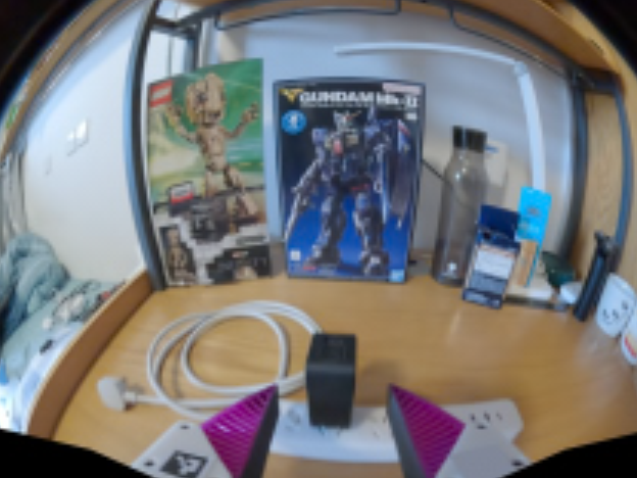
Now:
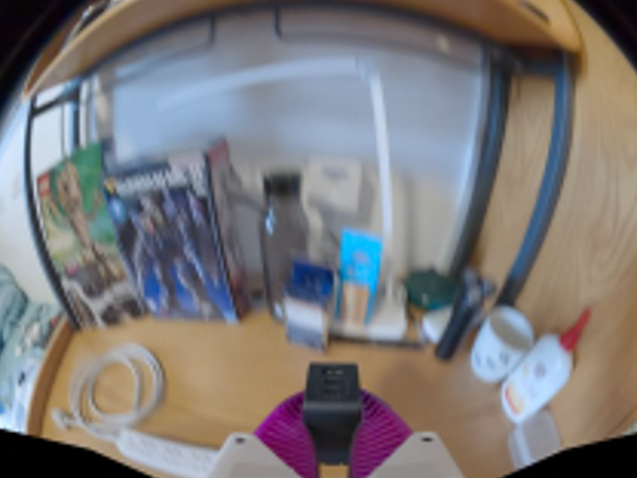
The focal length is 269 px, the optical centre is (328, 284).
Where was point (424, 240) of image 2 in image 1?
hidden
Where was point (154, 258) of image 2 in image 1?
[329, 189]
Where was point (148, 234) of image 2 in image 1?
[332, 156]
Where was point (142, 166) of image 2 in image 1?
[343, 84]
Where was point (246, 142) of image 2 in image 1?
hidden
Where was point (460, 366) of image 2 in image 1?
[591, 324]
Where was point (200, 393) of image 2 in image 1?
[385, 350]
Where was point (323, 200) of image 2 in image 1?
hidden
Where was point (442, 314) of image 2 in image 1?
[570, 283]
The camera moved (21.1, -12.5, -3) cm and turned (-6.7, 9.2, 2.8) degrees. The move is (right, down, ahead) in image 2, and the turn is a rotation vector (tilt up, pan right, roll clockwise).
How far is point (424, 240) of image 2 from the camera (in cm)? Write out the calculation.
Match in image 1: hidden, so can't triangulate
Depth by eye ≈ 56.7 cm
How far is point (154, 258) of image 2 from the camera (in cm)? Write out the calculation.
Match in image 1: (329, 189)
Lens distortion: too large to triangulate
Depth by eye ≈ 35.4 cm
